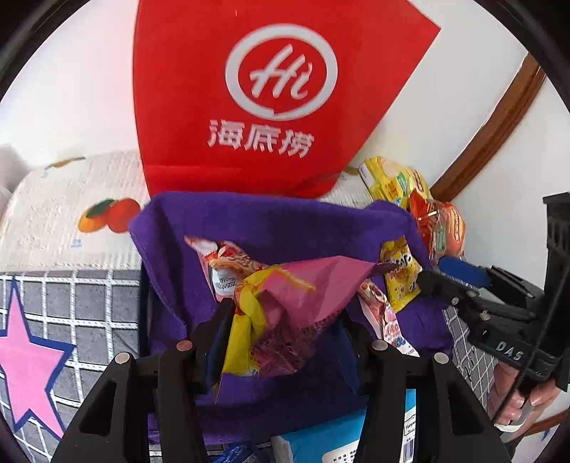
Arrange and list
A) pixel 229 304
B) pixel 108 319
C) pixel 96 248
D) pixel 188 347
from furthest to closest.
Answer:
pixel 96 248 > pixel 108 319 > pixel 229 304 > pixel 188 347

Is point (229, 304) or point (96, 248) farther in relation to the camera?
point (96, 248)

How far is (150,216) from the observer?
0.164 m

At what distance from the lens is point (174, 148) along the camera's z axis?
0.166m

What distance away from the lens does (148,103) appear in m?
0.117

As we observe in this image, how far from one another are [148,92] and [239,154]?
0.342 feet

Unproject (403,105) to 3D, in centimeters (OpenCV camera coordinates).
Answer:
(21.5, -24.9, 28.0)

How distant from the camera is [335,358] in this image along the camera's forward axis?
0.603 ft

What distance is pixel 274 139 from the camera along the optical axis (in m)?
0.181

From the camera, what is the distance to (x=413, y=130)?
334 mm

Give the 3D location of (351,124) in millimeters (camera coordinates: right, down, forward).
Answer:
(67, -116, 176)

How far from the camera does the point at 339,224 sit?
250 millimetres

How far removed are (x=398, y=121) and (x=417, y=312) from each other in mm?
328

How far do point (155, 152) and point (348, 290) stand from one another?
0.192 meters

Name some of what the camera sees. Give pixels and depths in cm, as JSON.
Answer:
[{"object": "purple towel", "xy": [249, 228], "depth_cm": 21.4}]

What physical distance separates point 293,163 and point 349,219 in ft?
0.317

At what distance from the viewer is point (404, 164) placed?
42.3 centimetres

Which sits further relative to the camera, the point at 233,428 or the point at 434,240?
the point at 434,240
